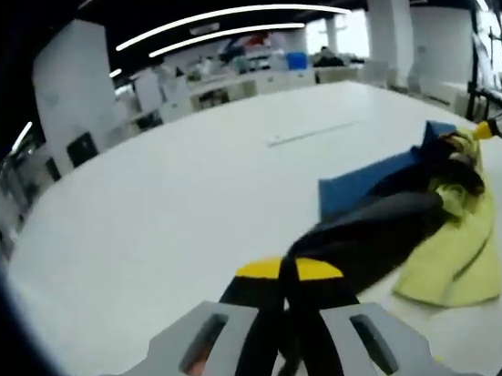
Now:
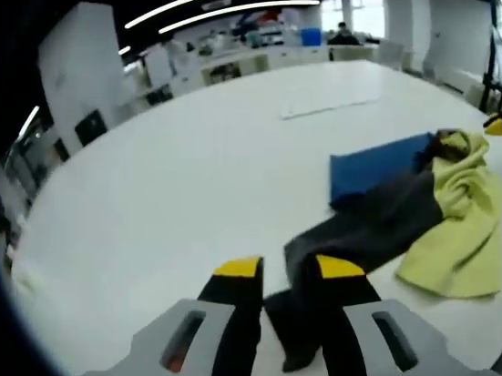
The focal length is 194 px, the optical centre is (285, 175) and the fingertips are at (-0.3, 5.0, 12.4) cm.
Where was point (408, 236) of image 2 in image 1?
[404, 249]
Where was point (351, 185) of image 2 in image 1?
[339, 206]
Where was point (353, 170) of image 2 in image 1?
[342, 192]
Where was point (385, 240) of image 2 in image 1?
[380, 255]
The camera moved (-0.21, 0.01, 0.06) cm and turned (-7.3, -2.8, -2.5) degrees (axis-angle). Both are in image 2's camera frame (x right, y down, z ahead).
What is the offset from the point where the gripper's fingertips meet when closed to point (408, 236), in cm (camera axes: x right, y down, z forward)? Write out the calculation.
Same point in image 1: (404, 249)
Lens distortion: too large to triangulate
Depth by eye ≈ 17.1 cm
Right of the camera ≈ 13.2 cm
Down from the camera ≈ 6.5 cm
From the fingertips = (right, down, depth) − fingertips = (13.2, 6.5, 17.1) − (-0.3, 5.0, 12.4) = (13.5, 1.5, 4.7) cm
Between the fingers? no
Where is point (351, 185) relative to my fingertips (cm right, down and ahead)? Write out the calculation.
Same point in image 1: (339, 206)
Lens distortion: small
With the camera's turn undone = (339, 206) rotated by (7.3, 2.8, 2.5) degrees = (348, 184)
Parallax in x = 348 − 351 = -3 px, too small to triangulate
Depth by eye ≈ 23.1 cm
Right of the camera ≈ 8.1 cm
Down from the camera ≈ 1.2 cm
From the fingertips = (right, down, depth) − fingertips = (8.1, 1.2, 23.1) − (-0.3, 5.0, 12.4) = (8.4, -3.8, 10.7) cm
Between the fingers? no
